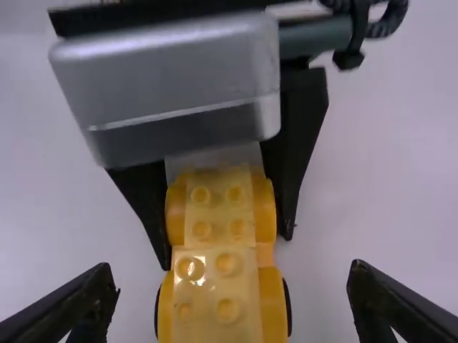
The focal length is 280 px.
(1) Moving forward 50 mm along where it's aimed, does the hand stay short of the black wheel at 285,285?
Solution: No.
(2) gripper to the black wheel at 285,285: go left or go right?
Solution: right
